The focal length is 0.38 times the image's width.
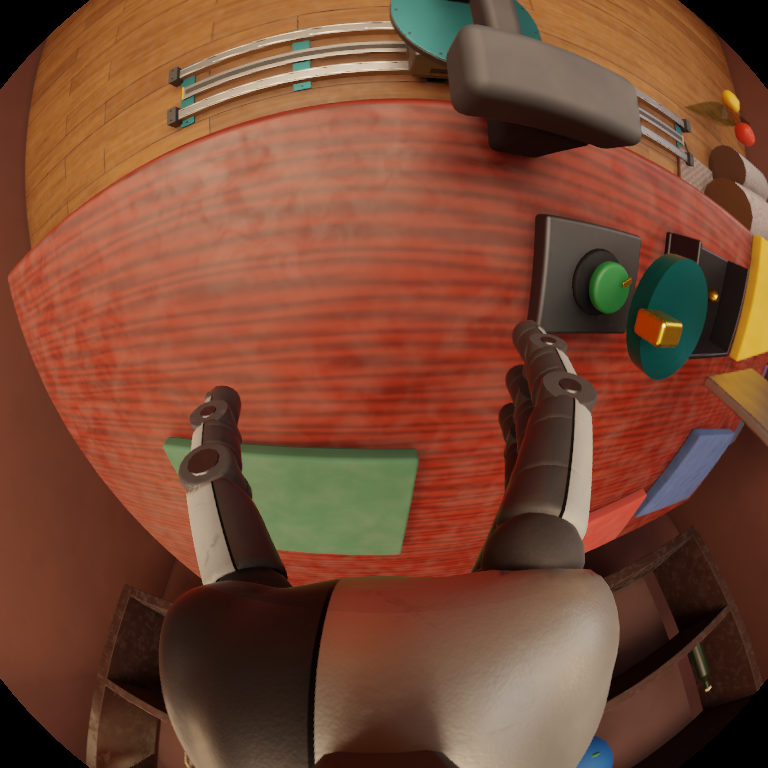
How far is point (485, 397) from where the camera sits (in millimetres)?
328

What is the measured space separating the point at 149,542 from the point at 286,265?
8.439 feet

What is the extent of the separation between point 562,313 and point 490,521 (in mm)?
404

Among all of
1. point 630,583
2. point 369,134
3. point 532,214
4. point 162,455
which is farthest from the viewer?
point 630,583

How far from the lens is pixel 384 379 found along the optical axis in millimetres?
309

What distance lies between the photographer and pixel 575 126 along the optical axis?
0.09 metres

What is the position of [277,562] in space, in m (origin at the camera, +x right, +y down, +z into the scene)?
(-0.027, 0.046, 0.061)

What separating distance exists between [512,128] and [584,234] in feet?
0.41

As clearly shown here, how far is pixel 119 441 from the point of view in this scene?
0.35 m

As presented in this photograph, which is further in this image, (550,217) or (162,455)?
(162,455)

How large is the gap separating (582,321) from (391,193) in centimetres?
22.8

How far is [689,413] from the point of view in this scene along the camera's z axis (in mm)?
386

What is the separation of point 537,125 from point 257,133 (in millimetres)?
222

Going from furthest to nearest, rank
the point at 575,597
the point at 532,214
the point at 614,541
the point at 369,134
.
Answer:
the point at 614,541
the point at 532,214
the point at 369,134
the point at 575,597

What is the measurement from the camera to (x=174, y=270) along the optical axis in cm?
22.9

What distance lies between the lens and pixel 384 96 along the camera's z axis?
2.008ft

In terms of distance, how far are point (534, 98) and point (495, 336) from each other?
0.758 feet

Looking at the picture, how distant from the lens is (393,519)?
0.41 meters

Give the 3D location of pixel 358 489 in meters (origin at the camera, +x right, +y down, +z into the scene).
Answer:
(-0.034, 0.139, 0.367)

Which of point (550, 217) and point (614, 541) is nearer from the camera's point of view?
point (550, 217)

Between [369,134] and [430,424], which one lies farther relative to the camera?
[430,424]

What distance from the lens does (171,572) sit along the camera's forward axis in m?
1.65

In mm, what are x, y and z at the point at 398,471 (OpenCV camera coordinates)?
(18, 109, 351)
